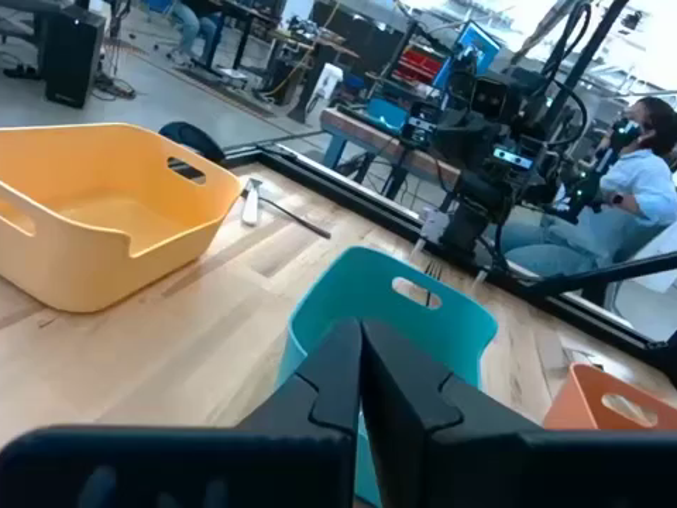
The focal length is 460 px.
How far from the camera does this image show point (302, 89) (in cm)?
431.1

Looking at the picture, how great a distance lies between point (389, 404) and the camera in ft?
0.252

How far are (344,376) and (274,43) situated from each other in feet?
15.107

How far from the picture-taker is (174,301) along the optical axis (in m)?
0.364

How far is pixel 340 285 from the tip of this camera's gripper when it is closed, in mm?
284

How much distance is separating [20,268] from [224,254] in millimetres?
201

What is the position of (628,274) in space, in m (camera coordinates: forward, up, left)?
(0.682, -0.030, -0.425)

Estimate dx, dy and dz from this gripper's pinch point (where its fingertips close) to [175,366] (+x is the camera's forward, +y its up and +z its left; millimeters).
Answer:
(196, -56, 117)

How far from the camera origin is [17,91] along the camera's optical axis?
2.968 meters

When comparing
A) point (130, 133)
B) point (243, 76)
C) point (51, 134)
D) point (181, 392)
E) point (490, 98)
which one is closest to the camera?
point (181, 392)

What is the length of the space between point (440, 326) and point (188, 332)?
219mm

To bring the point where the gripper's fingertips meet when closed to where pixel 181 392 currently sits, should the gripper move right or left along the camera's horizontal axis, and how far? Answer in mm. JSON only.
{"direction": "left", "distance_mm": 107}

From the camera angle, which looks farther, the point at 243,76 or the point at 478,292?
the point at 243,76

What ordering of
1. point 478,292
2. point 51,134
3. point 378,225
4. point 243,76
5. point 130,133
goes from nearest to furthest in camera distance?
point 51,134 < point 130,133 < point 478,292 < point 378,225 < point 243,76

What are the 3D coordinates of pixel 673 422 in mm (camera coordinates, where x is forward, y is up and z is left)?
(383, -139, -277)

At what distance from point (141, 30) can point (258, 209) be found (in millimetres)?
4478

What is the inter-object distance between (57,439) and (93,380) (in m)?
0.273

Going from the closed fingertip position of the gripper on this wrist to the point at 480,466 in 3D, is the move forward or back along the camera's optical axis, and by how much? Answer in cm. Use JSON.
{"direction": "back", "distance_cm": 6.3}

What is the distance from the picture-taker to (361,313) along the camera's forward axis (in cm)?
42.9

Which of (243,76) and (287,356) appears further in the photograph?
(243,76)

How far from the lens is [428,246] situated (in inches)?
29.13

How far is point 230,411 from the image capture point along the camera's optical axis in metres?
0.292

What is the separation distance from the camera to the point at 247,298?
1.356ft

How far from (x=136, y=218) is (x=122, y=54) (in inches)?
178.81

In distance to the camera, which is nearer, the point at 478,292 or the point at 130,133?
the point at 130,133

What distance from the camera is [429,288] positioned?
1.359ft

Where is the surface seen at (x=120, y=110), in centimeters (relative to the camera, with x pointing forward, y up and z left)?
(298.9, 95.5, 145.5)
